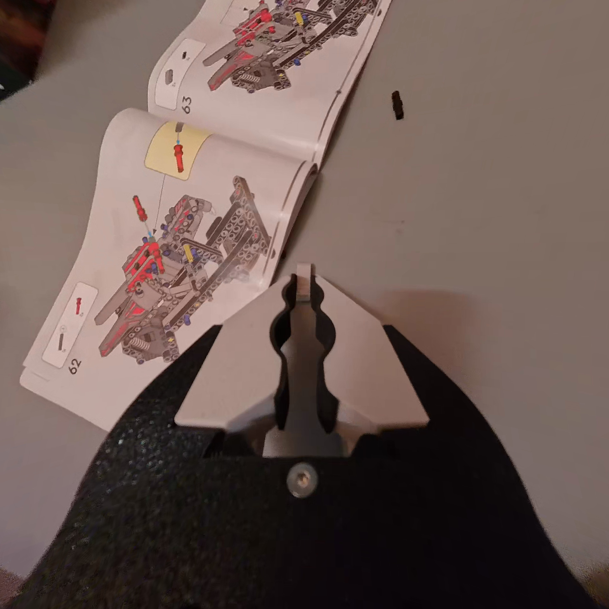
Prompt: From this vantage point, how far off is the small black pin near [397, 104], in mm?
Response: The camera is 159mm from the small black pin near [397, 104].

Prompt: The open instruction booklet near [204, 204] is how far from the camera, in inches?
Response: That's 5.9in.

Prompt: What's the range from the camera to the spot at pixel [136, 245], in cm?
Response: Its depth is about 16.3cm.

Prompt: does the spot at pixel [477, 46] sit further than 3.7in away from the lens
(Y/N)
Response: Y

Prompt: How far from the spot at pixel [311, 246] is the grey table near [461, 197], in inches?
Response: Looks like 3.7in.

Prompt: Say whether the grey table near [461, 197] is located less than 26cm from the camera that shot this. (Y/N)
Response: Y

